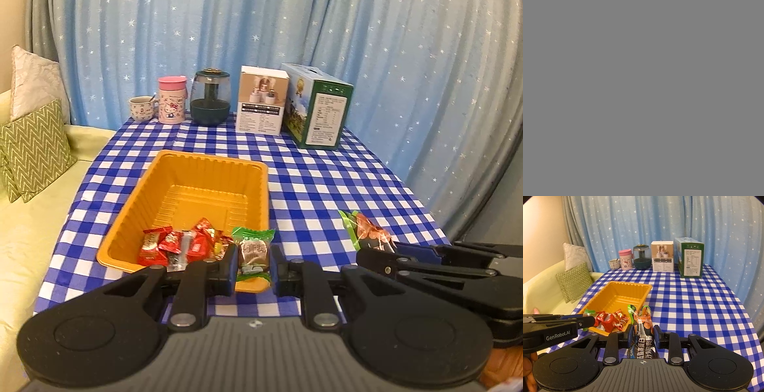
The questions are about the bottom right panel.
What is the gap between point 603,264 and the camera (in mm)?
1355

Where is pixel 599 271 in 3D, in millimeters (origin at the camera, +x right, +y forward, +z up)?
(-593, 1437, 393)

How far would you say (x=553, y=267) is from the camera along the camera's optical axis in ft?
3.413

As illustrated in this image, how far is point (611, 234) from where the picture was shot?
993 millimetres

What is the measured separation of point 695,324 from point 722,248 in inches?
28.56

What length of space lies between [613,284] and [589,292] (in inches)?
7.58

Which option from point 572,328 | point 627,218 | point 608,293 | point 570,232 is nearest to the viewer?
point 572,328

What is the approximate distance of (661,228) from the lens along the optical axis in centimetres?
82.6

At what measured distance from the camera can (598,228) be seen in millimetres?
1055

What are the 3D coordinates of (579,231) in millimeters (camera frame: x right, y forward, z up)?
(-837, 1112, 913)

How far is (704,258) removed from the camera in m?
0.780

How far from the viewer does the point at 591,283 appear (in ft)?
4.299

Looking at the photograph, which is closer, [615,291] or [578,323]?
[578,323]

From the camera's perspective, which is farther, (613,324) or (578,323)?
(613,324)

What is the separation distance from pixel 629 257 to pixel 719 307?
2.127 feet

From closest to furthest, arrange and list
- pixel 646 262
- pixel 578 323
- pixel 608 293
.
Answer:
pixel 578 323 < pixel 608 293 < pixel 646 262

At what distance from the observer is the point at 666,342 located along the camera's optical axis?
0.302 feet

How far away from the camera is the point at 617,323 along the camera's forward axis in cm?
38.6

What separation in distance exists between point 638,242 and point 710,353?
1.064 meters

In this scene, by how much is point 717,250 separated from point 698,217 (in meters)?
0.295

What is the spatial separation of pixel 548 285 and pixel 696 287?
1.461 metres

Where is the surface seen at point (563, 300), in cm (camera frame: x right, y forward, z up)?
(-100.8, 118.4, -0.9)
